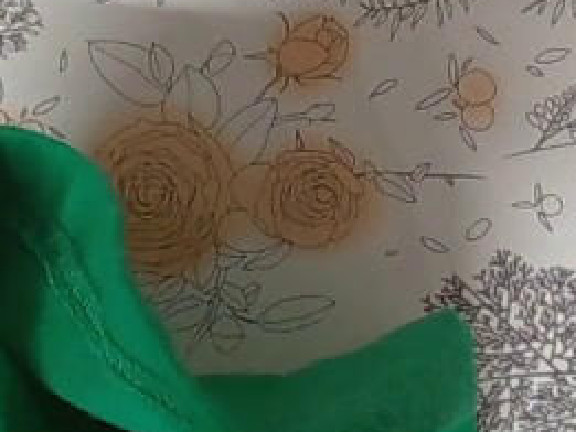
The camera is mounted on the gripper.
What's the range from the camera to the spot at <294, 190> (cm)? Format: JSON
=> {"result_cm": 23}
Along the viewing direction, how far away is the spot at <268, 69> (cm)? Format: JSON
=> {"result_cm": 23}
Compute the norm of the vector from the spot at <268, 69> to the spot at <539, 327>. Answer in cm. Format: JSON
=> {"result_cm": 10}
Can you estimate how far the spot at <294, 190> is from the spot at <310, 38> (cm)? Format: JSON
=> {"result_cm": 4}
